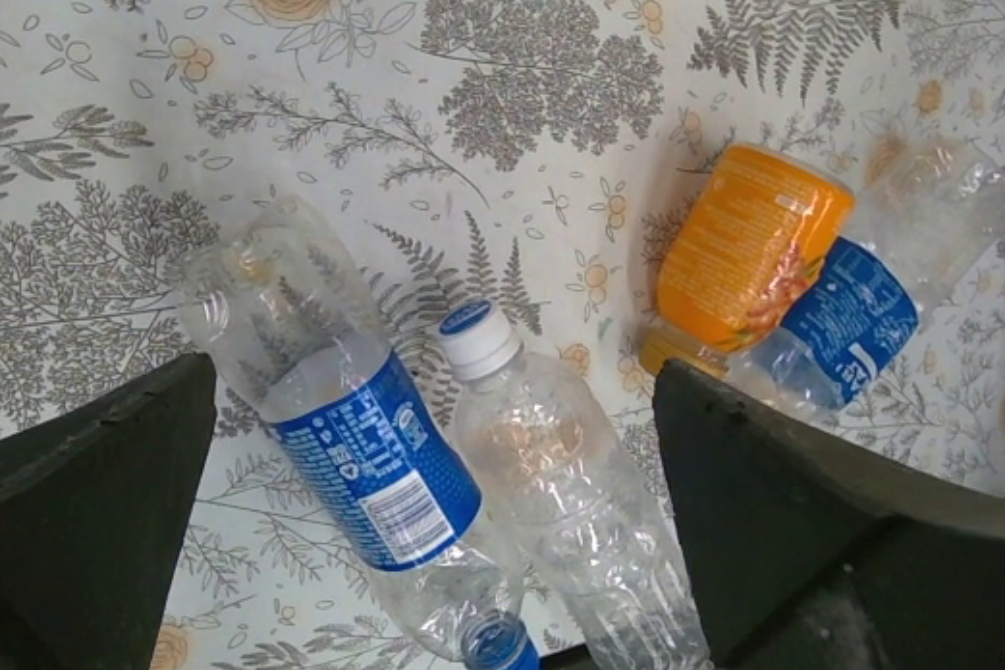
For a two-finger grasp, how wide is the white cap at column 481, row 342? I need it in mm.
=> 29
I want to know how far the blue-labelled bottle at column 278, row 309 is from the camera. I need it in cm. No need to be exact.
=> 30
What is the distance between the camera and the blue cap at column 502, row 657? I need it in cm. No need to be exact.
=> 32
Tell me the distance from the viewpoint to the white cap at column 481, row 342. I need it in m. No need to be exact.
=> 0.30
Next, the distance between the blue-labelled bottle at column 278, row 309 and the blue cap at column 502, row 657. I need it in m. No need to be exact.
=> 0.18
